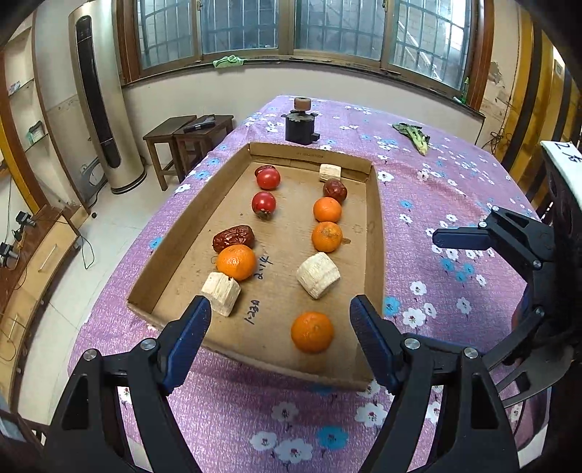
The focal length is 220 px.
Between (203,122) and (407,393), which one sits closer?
(407,393)

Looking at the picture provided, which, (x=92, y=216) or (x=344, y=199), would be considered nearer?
(x=344, y=199)

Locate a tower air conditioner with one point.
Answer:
(106, 108)

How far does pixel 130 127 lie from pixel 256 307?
1.953 metres

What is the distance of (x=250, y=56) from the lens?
1.120m

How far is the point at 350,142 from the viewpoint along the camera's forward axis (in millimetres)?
435

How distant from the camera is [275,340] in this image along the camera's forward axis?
6.84 inches

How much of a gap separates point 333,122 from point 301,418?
0.605 m

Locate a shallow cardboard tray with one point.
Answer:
(374,233)

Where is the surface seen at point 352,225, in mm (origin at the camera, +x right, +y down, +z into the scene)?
(89, -16, 267)

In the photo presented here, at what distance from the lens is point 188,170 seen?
1.409 m

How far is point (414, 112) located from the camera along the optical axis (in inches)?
42.01

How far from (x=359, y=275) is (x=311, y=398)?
130mm

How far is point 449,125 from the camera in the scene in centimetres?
102.6

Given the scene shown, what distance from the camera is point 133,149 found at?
58.57 inches

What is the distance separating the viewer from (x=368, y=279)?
20.9cm

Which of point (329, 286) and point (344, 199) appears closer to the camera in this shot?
point (329, 286)

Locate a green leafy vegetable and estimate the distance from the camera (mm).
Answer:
[415,136], 467 mm

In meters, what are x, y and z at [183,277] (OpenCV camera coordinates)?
(-0.099, 0.039, 0.214)

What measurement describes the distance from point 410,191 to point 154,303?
389 mm
